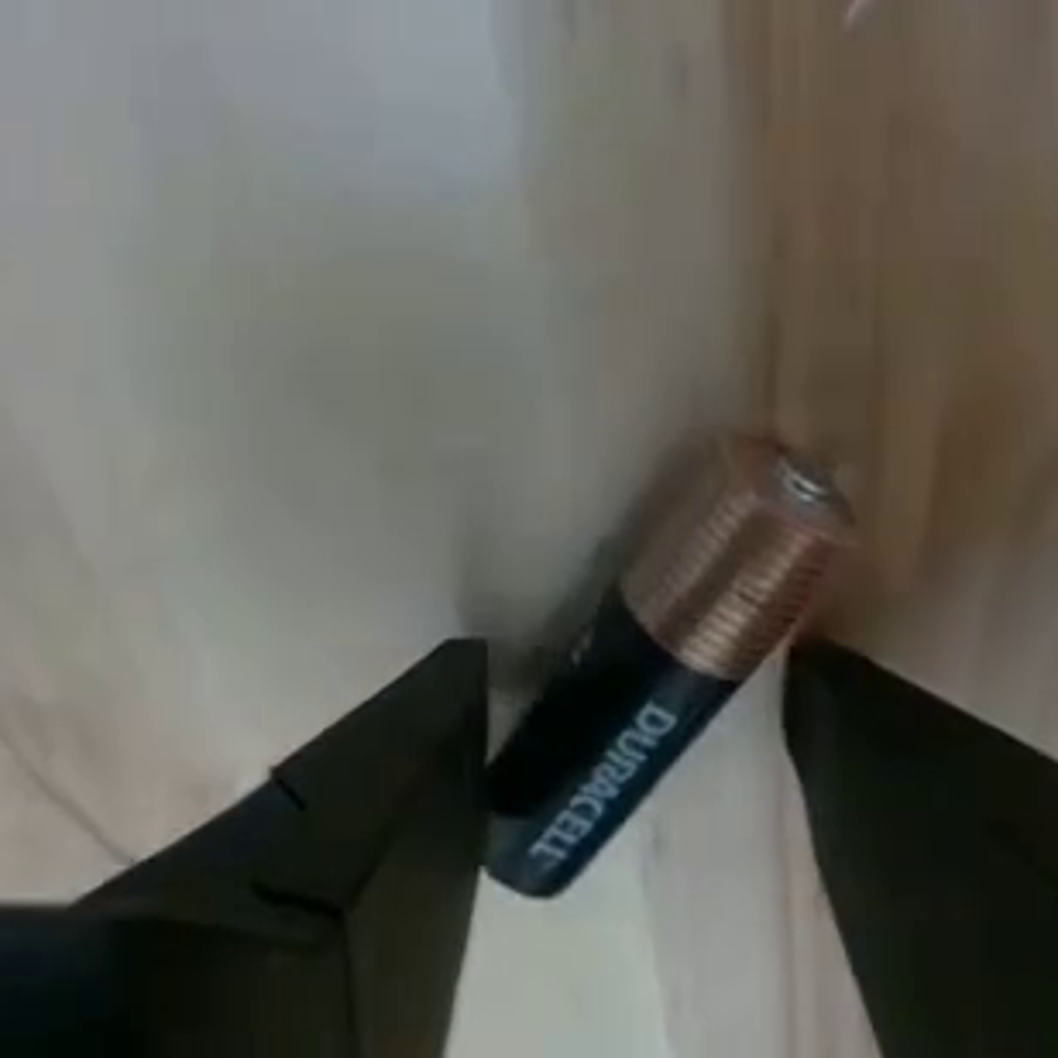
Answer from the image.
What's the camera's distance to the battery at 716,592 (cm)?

about 8.5 cm

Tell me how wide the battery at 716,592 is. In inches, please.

about 0.5 in

